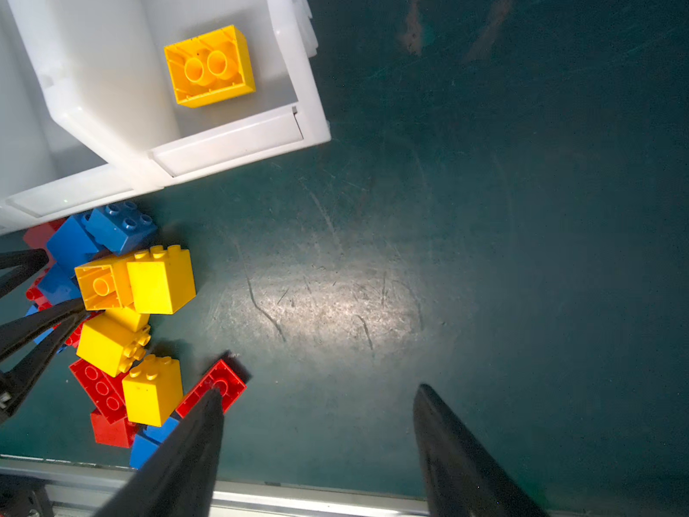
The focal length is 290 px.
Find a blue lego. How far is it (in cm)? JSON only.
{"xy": [120, 227], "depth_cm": 21.3}
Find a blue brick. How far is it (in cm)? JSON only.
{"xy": [57, 285], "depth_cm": 23.1}
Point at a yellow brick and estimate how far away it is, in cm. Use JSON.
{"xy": [152, 386], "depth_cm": 23.9}
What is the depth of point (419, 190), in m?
0.198
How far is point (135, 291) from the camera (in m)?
0.219
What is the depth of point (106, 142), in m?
0.161
